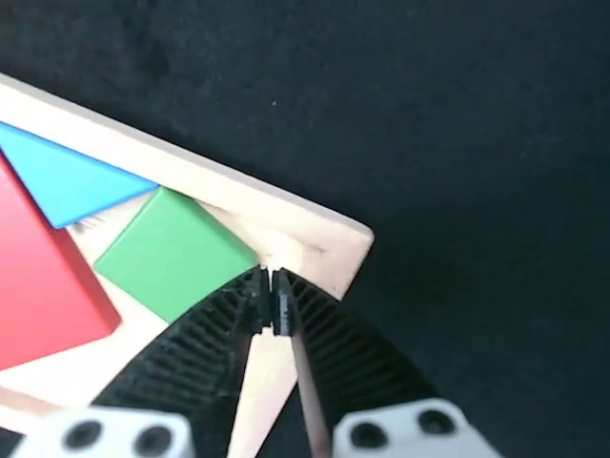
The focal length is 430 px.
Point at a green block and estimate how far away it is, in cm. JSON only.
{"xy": [174, 255], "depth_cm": 13.2}
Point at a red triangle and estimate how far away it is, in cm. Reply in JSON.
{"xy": [55, 309], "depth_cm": 14.0}
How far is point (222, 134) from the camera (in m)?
0.124
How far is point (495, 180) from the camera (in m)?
0.128
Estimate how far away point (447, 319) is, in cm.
14.6
